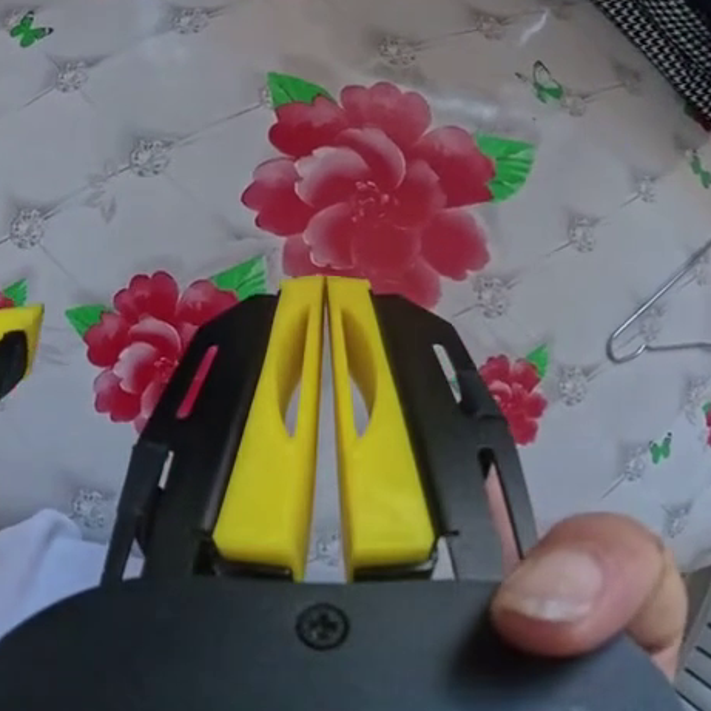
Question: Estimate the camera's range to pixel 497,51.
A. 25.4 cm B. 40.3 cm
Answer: B

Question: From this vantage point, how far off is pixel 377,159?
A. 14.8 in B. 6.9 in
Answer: A

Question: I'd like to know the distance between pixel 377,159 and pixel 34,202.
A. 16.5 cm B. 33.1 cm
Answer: B

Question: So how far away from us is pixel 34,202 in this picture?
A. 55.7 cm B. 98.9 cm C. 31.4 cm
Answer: C

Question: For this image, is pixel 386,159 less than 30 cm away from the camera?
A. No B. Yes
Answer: A

